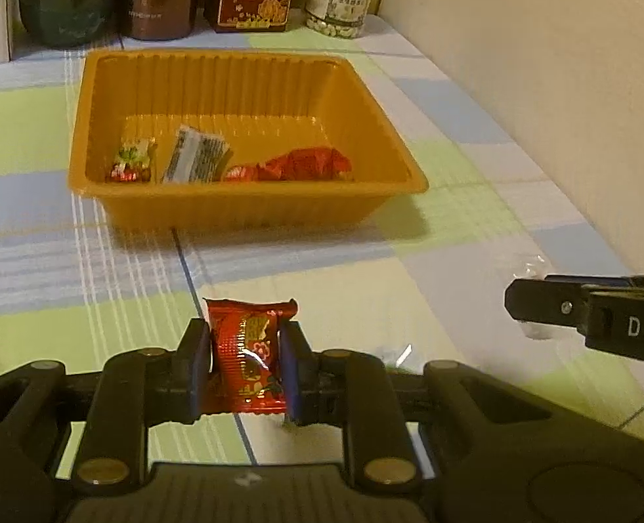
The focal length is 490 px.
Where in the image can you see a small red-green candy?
(132,161)

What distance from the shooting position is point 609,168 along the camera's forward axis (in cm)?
50.5

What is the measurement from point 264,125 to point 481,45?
1.209ft

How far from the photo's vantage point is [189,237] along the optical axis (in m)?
0.37

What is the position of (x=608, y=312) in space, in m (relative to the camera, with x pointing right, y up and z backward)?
(0.104, -0.020, -0.154)

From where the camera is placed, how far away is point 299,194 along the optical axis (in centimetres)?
34.4

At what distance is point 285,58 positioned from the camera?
0.47m

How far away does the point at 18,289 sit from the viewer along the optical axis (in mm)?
296

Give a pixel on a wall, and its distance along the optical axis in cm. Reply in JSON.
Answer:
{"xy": [589, 59], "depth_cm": 49.0}

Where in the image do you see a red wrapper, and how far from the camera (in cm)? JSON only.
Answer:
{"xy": [300, 167], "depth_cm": 42.2}

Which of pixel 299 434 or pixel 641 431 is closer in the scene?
pixel 299 434

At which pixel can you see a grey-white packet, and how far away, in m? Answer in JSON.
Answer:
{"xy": [195, 154], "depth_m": 0.401}

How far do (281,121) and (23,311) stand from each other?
0.33 metres

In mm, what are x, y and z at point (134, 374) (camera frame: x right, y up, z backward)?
(-36, -23, -89)

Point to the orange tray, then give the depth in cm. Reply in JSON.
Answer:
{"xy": [247, 197], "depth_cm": 34.6}

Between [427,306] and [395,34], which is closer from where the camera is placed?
[427,306]

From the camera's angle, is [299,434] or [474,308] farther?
[474,308]

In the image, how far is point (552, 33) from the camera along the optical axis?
0.53 metres

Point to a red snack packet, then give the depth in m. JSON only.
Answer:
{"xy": [249, 355], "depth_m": 0.144}

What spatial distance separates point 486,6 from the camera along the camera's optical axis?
60.4 centimetres

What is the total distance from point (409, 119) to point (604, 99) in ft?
0.82

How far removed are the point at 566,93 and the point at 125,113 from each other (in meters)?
0.52

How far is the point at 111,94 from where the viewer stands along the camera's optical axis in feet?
1.39
